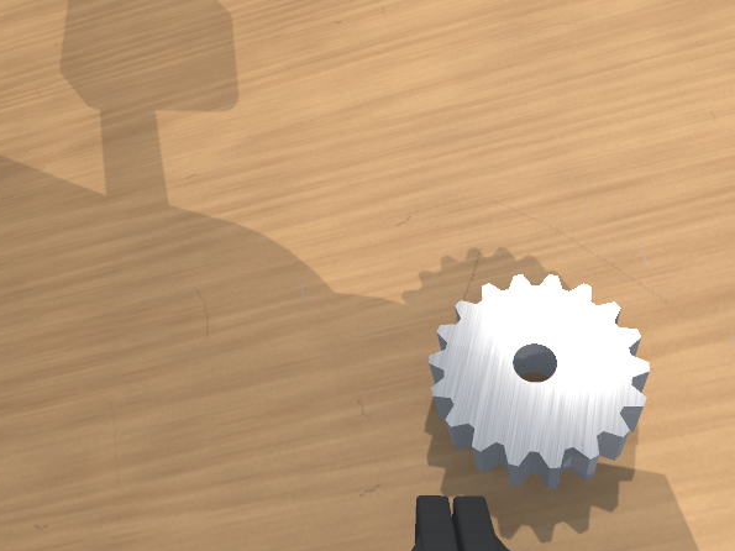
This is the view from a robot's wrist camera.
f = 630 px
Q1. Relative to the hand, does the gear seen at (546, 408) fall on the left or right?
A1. Confirmed: right.

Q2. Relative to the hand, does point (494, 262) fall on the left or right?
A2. Confirmed: right.

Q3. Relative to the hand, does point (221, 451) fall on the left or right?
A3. Confirmed: left.

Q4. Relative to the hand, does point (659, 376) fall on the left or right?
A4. Confirmed: right.

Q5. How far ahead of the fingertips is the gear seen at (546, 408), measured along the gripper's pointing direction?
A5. 0.6 cm in the pointing direction.

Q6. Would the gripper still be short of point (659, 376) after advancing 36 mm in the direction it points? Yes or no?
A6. no

